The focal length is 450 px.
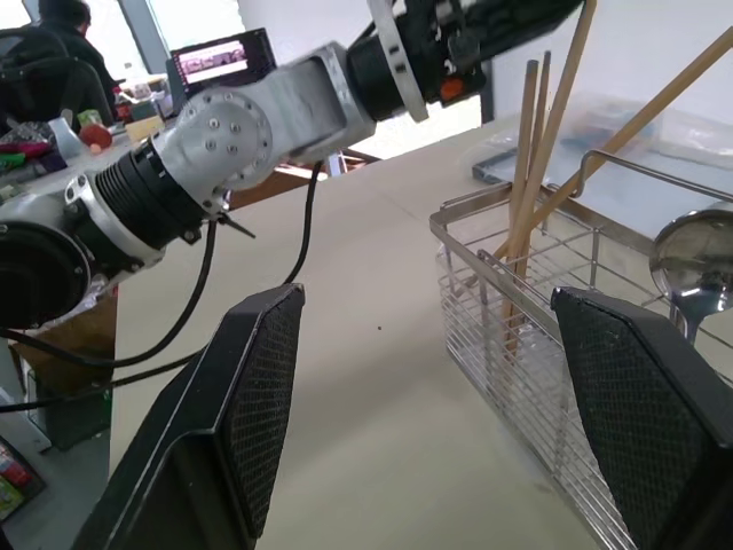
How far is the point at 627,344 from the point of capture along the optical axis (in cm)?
7.3

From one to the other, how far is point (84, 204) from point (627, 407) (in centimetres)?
27.0

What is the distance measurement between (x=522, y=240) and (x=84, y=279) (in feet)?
0.875

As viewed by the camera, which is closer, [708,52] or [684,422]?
[684,422]

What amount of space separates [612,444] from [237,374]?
0.063 m

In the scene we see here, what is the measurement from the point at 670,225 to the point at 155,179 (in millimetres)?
257

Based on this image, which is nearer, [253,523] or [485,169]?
[253,523]

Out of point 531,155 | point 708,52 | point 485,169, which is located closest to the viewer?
point 708,52

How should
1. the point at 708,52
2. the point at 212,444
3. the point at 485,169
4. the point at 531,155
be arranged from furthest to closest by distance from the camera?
1. the point at 485,169
2. the point at 531,155
3. the point at 708,52
4. the point at 212,444

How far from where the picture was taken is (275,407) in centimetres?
7.8

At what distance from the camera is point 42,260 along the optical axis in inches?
9.05

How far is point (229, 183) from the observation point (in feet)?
0.842

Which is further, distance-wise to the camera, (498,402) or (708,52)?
(498,402)

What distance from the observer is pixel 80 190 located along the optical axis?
0.249m

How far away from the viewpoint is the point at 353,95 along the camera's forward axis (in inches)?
9.68

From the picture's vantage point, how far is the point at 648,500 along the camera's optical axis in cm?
6.6

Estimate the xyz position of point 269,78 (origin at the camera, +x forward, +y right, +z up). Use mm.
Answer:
(243, -49, 106)

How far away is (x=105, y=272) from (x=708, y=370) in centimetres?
28.6

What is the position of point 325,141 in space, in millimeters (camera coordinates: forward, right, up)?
(257, -20, 76)

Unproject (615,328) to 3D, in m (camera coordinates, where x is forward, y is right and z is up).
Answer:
(0.077, 0.043, -0.009)

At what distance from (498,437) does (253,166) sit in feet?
0.791

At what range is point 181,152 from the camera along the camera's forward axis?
0.242 m

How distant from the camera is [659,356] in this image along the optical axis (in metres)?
0.066
